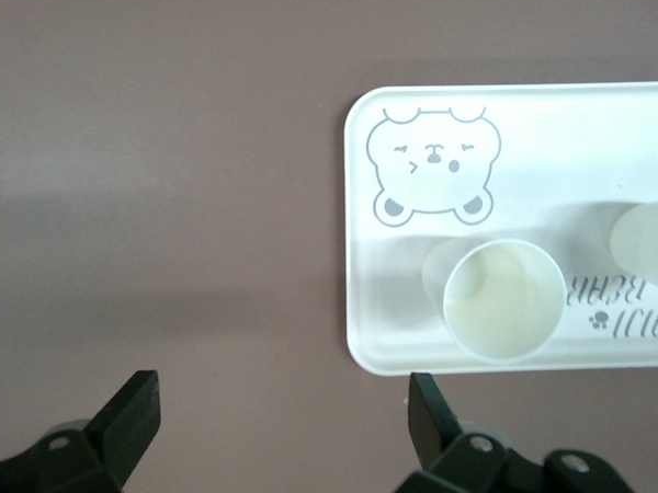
**If an object at the centre and the tray near (542, 164) were listed from right to left, would the tray near (542, 164) be listed after or before the centre object?**
Before.

**If this image were rotated 180 degrees, which side of the cup would the gripper be on, left or right?**
Right.

**Judged from the camera's view, is the sentence 'the cup is not on the gripper's right' false or true?**
False.

